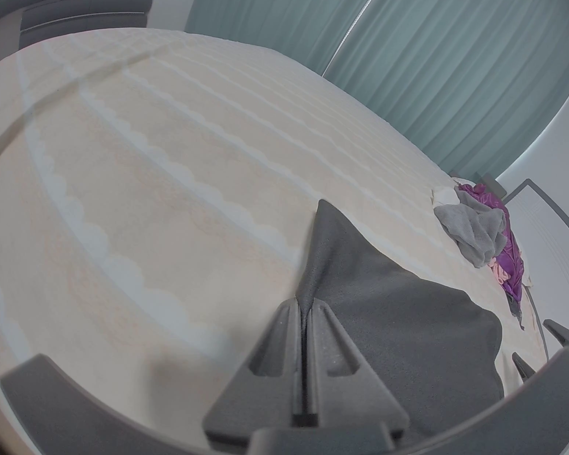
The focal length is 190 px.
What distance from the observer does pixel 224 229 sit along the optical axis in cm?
12.7

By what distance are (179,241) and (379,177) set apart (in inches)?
12.10

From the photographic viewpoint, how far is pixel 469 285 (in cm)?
23.2

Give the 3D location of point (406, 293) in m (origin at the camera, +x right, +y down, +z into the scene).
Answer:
(0.103, 0.059, 0.141)

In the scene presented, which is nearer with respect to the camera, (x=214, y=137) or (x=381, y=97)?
(x=214, y=137)

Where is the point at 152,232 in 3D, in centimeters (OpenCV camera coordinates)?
(-8.0, 0.4, 10.3)

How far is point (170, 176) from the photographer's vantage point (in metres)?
0.129

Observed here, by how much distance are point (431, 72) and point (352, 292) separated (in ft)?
5.262

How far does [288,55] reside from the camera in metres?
1.144

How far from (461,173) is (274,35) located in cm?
195.2

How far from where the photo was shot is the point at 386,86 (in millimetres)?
1016

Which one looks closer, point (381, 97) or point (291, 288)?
point (291, 288)

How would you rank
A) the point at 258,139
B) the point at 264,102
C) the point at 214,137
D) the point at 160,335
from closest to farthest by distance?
the point at 160,335 < the point at 214,137 < the point at 258,139 < the point at 264,102

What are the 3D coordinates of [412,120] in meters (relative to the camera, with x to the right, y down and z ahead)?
(0.952, -0.795, 1.087)

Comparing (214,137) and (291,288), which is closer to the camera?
(291,288)

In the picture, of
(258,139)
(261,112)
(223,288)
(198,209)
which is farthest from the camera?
(261,112)

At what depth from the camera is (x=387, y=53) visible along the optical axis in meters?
0.859

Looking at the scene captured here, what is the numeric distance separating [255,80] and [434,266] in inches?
18.76

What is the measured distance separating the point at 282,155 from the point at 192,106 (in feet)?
0.419

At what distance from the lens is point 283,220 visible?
0.502 feet

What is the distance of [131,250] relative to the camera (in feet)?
0.303

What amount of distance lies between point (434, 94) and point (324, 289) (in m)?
1.610

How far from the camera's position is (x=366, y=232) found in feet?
0.624
